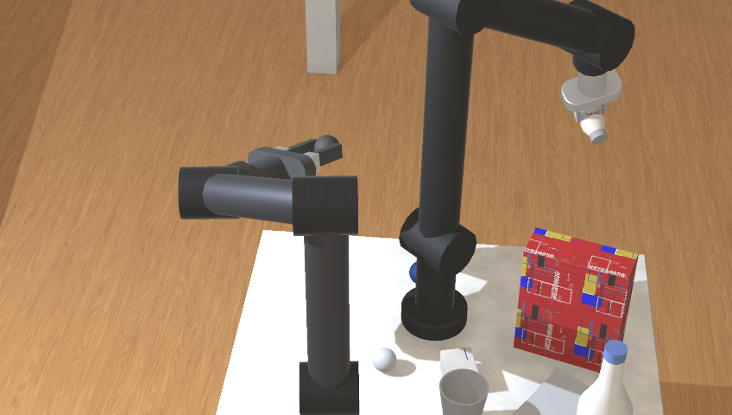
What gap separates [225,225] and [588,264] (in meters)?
1.654

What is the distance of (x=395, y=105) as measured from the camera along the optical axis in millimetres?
3878

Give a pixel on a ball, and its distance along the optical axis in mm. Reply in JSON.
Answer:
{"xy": [384, 360], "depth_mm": 2018}

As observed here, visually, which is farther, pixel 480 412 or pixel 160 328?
pixel 160 328

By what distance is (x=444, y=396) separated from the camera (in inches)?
74.27

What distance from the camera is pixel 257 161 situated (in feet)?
6.324

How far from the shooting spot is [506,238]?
337.4 cm

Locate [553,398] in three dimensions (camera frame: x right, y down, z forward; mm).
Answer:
(297, 302, 1968)

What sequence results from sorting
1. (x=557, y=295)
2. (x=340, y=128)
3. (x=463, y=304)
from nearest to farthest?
(x=557, y=295), (x=463, y=304), (x=340, y=128)

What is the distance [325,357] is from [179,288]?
1523mm

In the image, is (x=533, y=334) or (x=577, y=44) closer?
(x=577, y=44)

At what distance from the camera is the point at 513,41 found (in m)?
4.180

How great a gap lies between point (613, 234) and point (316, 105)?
3.413ft

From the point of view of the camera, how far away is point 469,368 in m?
1.996

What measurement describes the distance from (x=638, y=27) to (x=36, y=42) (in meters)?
2.039

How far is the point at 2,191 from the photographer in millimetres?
3530

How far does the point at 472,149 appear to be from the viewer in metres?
3.696

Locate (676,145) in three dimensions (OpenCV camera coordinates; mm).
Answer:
(927, -184, 3712)
